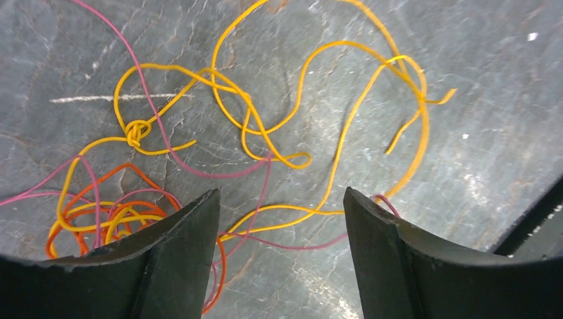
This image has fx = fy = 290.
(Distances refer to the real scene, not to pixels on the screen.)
Distance between the spot at pixel (x=36, y=289) and the spot at pixel (x=139, y=234) please
4.7 cm
What's the depth to the spot at pixel (x=36, y=289)?
4.3 cm
From the spot at pixel (x=430, y=161), how far is the spot at pixel (x=327, y=188)?
9.4 cm
Which is the more distant of the spot at pixel (x=430, y=161) and the spot at pixel (x=206, y=167)?
The spot at pixel (x=430, y=161)
Can you tell me whether the spot at pixel (x=273, y=299) or the spot at pixel (x=139, y=234) is closer to the camera?
The spot at pixel (x=139, y=234)
Looking at this photo, what's the depth of the spot at pixel (x=327, y=188)?
21.0 cm
